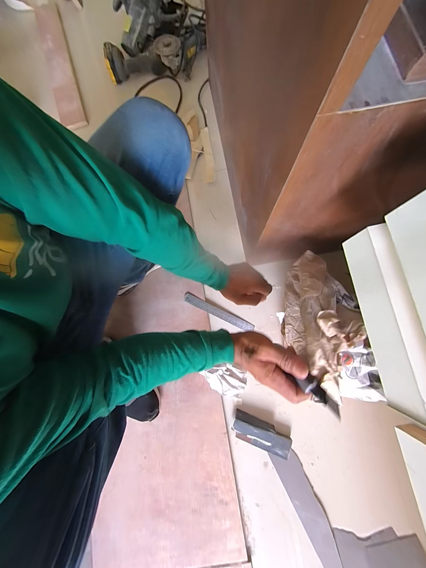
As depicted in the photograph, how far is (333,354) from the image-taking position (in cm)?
31.3

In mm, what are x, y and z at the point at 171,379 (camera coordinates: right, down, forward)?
(-72, 164, 343)

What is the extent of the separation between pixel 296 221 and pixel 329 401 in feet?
0.969

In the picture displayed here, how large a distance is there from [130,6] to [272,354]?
1.221 m

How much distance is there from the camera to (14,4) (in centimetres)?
86.1

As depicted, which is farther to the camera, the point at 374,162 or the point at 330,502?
the point at 330,502

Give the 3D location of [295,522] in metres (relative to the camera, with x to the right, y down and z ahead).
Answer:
(0.224, 0.649, 0.543)

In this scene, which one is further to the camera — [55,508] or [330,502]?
[330,502]

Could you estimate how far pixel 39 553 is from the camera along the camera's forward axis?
192 millimetres

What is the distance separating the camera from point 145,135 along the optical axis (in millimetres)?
282

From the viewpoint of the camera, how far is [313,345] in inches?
12.52

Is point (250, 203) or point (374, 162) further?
point (250, 203)

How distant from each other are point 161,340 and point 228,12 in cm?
76.2

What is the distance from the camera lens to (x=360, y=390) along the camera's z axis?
1.256 ft

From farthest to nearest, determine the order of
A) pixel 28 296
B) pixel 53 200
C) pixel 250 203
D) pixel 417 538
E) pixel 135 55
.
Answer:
pixel 135 55
pixel 417 538
pixel 250 203
pixel 28 296
pixel 53 200

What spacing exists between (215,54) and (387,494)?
1.332m

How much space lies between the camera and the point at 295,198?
299 mm

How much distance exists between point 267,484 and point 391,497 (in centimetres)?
33.3

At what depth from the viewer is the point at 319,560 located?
518mm

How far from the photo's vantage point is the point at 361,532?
527 mm

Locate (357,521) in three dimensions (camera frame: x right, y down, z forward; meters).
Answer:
(0.387, 0.634, 0.532)

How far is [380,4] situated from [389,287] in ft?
0.692

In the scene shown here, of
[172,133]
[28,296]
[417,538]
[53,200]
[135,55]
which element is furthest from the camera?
[135,55]
